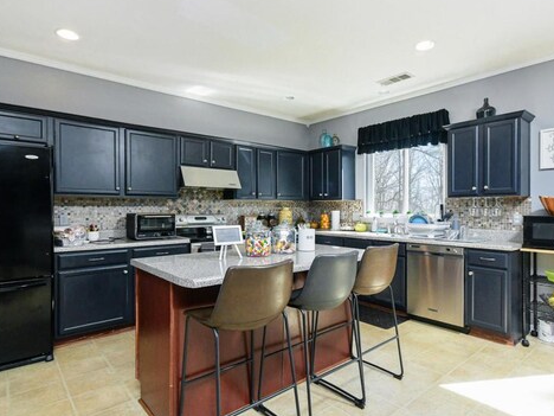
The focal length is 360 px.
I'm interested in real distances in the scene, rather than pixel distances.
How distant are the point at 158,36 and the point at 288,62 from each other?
1.27 m

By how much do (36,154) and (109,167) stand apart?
90cm

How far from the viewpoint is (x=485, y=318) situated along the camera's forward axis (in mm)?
3325

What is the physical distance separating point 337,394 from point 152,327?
4.27ft

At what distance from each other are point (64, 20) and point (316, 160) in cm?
363

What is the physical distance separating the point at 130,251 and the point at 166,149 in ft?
4.20

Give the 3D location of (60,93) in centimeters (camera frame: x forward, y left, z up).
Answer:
(393, 225, 120)

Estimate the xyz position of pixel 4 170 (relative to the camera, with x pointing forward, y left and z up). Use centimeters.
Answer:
(289, 208, 29)

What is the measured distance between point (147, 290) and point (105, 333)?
1.79 m

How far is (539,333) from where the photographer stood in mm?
3315

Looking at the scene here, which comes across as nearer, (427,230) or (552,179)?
(552,179)

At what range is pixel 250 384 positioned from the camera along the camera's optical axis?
227cm

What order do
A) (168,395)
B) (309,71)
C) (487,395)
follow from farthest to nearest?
(309,71) > (487,395) > (168,395)

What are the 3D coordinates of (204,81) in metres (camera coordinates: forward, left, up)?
(4.38, 0.85, 1.50)

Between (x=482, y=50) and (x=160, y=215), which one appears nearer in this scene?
(x=482, y=50)

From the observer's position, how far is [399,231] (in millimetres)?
4633

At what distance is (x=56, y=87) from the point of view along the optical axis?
3906 mm

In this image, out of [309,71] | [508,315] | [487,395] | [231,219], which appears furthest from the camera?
[231,219]

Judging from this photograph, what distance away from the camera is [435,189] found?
4.56 metres

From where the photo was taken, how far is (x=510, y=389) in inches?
95.4

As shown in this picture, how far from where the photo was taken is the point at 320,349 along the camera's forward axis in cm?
268

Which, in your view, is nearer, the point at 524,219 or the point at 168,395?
the point at 168,395

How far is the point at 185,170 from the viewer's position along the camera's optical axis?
4.42 metres
